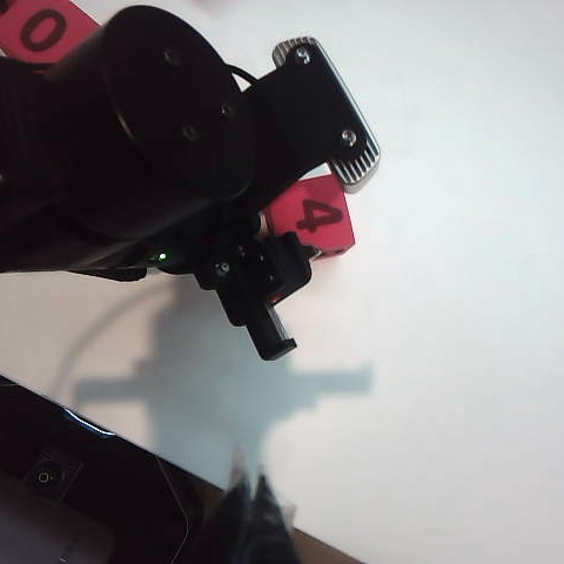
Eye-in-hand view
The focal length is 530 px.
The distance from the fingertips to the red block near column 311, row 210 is 26.3 cm.
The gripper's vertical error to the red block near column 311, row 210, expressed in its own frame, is 6.1 cm down.
